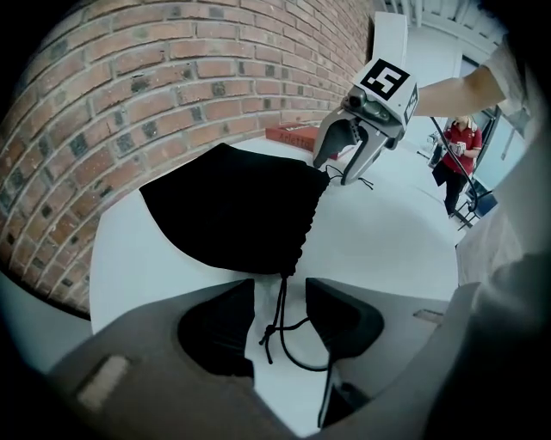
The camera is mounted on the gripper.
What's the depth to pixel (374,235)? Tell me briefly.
Roughly 0.150 meters.

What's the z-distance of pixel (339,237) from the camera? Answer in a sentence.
I'd estimate 0.149 meters.

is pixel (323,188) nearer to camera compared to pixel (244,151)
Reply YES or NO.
YES

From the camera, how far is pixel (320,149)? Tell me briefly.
Maybe 0.202 meters.

